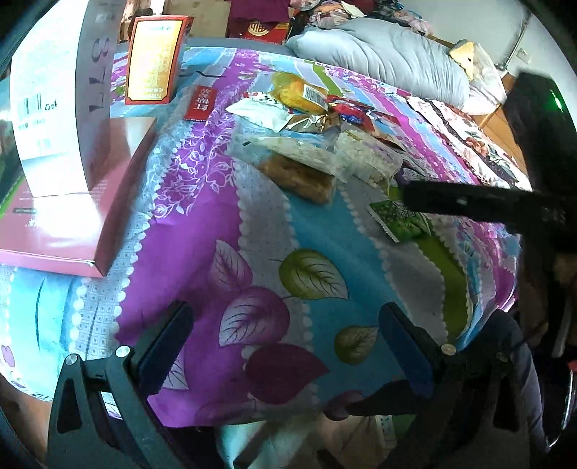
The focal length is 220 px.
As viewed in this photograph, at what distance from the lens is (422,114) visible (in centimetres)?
61.5

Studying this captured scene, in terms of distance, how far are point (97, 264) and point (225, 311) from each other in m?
0.080

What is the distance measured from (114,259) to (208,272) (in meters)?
0.062

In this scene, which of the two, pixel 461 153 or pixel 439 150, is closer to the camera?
pixel 439 150

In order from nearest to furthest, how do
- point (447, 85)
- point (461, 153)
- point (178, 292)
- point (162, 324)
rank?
point (162, 324) → point (178, 292) → point (461, 153) → point (447, 85)

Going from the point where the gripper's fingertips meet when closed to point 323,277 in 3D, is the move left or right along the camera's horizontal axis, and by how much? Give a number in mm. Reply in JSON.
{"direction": "right", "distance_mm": 24}

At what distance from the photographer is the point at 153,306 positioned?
99 millimetres

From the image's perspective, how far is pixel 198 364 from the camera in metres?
0.099

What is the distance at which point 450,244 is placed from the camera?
19.7cm

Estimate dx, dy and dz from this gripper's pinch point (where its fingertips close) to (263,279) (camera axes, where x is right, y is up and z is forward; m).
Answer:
(-0.015, 0.011, 0.003)

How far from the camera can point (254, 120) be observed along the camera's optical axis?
0.784 ft

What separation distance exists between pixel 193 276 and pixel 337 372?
104 millimetres

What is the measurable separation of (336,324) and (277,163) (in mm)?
136

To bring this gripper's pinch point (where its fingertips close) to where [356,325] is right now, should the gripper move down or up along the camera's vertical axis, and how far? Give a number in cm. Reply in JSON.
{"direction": "down", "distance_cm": 2.1}

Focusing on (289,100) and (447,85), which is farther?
(447,85)

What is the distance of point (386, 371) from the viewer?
12.3cm

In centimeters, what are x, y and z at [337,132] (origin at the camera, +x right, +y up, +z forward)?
(6.9, 14.8, 27.4)

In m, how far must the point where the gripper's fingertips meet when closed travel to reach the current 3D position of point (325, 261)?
0.037

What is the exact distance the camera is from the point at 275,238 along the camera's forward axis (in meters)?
0.146

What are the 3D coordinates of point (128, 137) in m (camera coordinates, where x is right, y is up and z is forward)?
(-0.144, 0.094, 0.146)

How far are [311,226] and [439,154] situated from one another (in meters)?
0.489

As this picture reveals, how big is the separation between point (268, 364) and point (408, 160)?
0.310 metres

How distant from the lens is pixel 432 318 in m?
0.150

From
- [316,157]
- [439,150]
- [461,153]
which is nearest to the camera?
[316,157]

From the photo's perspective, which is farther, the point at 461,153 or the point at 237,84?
the point at 461,153

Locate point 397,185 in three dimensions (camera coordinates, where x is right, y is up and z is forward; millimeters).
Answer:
(138, 70, 248)

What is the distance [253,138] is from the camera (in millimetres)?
188
